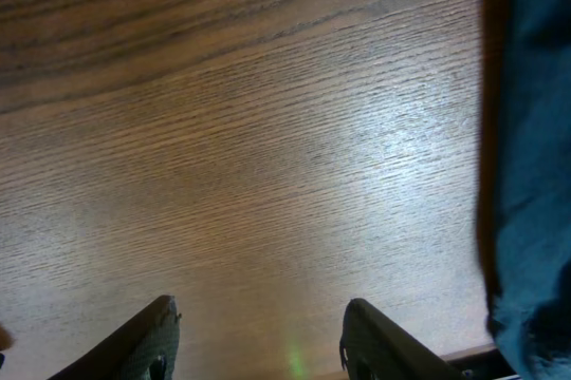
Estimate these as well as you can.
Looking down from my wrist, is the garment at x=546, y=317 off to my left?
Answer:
no
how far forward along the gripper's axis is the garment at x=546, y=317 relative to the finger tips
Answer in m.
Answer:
0.109
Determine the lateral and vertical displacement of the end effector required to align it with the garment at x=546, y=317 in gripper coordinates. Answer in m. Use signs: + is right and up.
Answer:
(0.199, -0.109)
